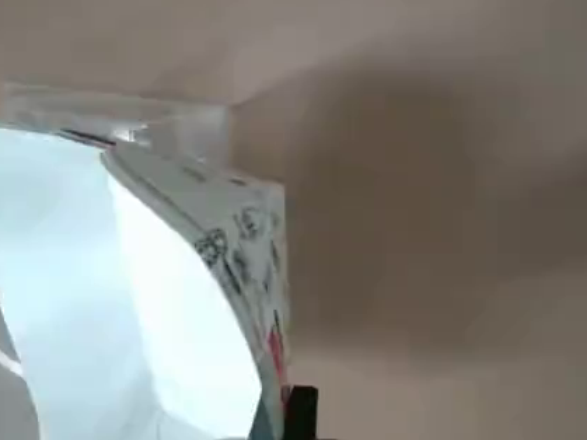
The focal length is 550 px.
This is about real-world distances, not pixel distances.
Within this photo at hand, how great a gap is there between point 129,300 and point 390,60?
158 mm

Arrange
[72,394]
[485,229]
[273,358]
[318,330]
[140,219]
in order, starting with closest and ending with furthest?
1. [273,358]
2. [140,219]
3. [72,394]
4. [485,229]
5. [318,330]

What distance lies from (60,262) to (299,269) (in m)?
0.128

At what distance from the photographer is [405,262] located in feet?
0.901

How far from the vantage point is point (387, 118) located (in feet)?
0.856

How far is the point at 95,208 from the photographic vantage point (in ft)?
0.648

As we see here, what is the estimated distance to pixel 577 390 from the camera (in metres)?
0.258

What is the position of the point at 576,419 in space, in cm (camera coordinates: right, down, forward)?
(14.2, 10.1, 26.2)

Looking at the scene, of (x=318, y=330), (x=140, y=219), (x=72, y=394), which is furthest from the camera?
(x=318, y=330)

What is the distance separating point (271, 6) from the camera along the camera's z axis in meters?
0.268

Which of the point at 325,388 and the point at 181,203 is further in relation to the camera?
the point at 325,388

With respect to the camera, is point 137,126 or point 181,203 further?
point 137,126

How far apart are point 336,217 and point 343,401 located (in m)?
0.108

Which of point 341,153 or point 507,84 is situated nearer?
point 507,84

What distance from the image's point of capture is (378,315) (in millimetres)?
287

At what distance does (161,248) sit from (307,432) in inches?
4.11

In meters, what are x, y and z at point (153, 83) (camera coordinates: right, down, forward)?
(-0.076, -0.074, 0.301)

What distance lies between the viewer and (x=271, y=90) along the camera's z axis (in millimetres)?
279

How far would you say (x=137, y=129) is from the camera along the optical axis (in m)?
0.310

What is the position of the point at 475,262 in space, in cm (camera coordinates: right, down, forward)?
(8.9, 2.1, 26.2)

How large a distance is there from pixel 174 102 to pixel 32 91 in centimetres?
9.6

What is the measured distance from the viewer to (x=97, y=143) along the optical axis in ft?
0.582

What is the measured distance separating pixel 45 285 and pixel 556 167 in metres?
0.219
